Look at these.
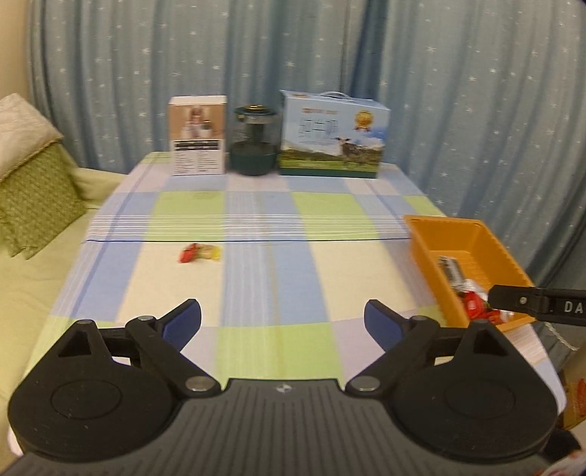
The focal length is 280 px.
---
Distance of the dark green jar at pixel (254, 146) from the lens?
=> 0.655 m
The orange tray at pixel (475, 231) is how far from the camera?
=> 0.512 m
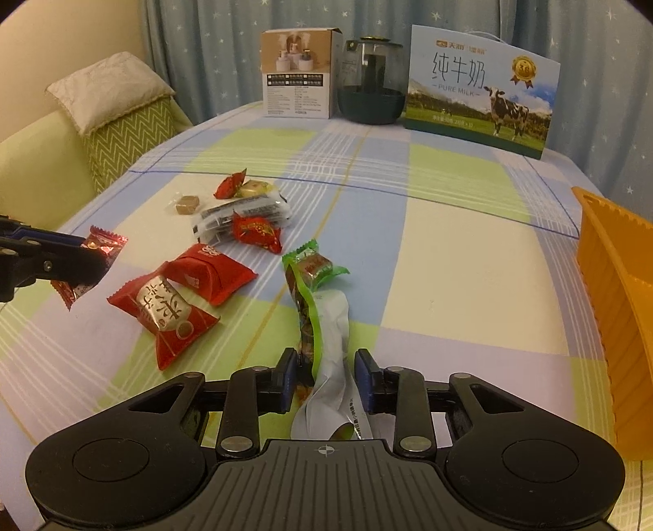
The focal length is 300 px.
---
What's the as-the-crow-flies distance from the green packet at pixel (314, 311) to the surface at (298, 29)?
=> 0.546 m
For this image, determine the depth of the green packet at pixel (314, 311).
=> 0.143 m
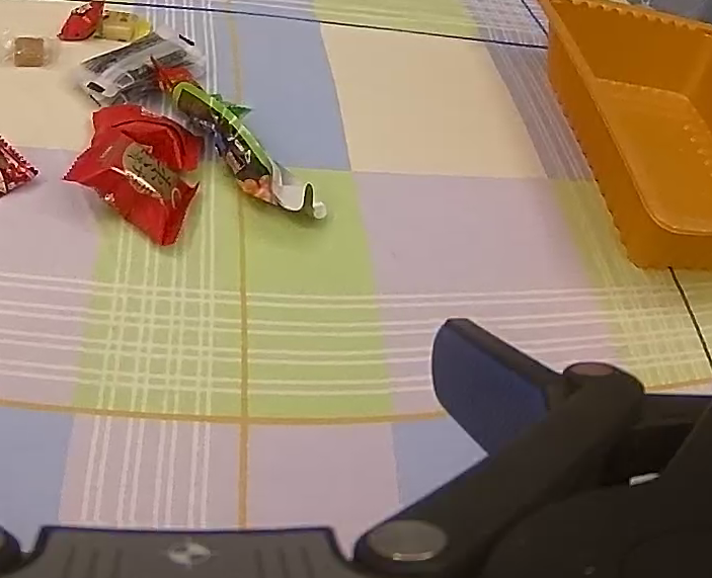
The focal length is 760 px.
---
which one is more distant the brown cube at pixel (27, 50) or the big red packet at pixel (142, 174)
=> The brown cube
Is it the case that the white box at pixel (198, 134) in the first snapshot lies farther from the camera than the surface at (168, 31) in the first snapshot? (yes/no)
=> No
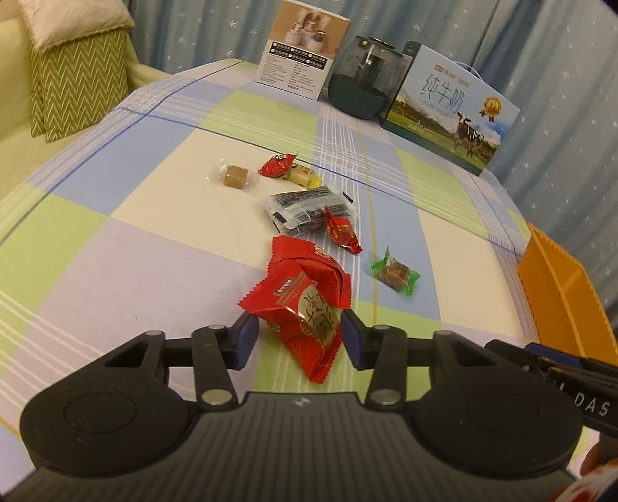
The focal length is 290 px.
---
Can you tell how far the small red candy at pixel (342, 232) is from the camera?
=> 0.233 m
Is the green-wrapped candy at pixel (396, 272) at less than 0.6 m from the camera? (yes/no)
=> Yes
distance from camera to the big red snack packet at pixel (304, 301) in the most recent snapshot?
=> 0.159 m
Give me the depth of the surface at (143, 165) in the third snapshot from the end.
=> 0.396 m
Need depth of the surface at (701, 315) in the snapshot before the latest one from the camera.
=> 0.470 m
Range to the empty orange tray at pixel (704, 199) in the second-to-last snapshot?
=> 0.556 m
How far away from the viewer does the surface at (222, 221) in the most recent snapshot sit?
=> 0.228 m
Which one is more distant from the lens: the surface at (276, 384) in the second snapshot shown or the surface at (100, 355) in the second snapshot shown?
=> The surface at (100, 355) in the second snapshot shown
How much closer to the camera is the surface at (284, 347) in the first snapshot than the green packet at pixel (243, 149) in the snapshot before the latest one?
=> 0.091 m
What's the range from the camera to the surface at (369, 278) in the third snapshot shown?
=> 0.420 m
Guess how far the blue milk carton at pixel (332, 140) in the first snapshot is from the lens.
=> 0.673 m
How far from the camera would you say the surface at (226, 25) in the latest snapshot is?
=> 0.764 m
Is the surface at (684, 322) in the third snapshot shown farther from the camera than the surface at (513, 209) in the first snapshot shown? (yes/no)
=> No
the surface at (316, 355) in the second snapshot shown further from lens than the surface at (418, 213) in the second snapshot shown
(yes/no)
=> No
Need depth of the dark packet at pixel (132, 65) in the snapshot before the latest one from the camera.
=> 0.451 m
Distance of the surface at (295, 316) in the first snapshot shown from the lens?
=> 0.372 m
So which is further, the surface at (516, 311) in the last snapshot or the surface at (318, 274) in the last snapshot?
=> The surface at (516, 311) in the last snapshot
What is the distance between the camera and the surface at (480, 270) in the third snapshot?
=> 0.445 m
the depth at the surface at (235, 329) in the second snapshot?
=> 0.189 m
